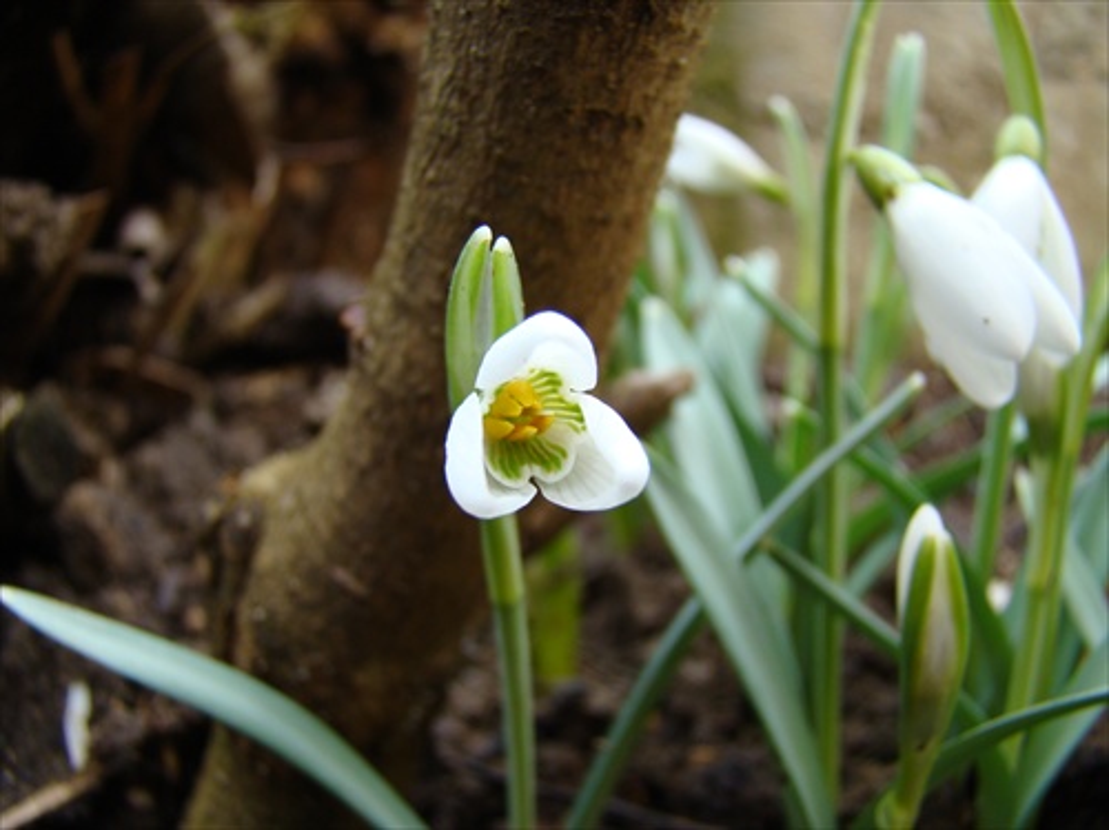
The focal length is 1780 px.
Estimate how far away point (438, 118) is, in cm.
19.6
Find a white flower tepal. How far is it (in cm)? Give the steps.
Location: (974, 291)
Endpoints: (906, 183), (1016, 380)
Apparent span = sqrt((1016 - 906)**2 + (380 - 183)**2) = 226 px
Real span ~ 2.4 cm
Depth = focal length * real span / apparent span = 1780 * 2.4 / 226 = 18.9 cm
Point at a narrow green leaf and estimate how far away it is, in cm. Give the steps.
Location: (701, 424)
Endpoints: (650, 298), (741, 529)
Apparent span = sqrt((741 - 650)**2 + (529 - 298)**2) = 248 px
Real span ~ 3.8 cm
Depth = focal length * real span / apparent span = 1780 * 3.8 / 248 = 27.3 cm
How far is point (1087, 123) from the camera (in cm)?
37.1
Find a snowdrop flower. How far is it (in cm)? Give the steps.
Location: (1045, 247)
Endpoints: (1021, 156), (1052, 411)
Apparent span = sqrt((1052 - 1021)**2 + (411 - 156)**2) = 257 px
Real span ~ 2.8 cm
Depth = focal length * real span / apparent span = 1780 * 2.8 / 257 = 19.4 cm
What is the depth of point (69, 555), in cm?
27.1
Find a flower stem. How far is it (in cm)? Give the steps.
Location: (992, 489)
Endpoints: (983, 582), (1005, 405)
Apparent span = sqrt((1005 - 983)**2 + (582 - 405)**2) = 178 px
Real span ~ 2.2 cm
Depth = focal length * real span / apparent span = 1780 * 2.2 / 178 = 22.0 cm
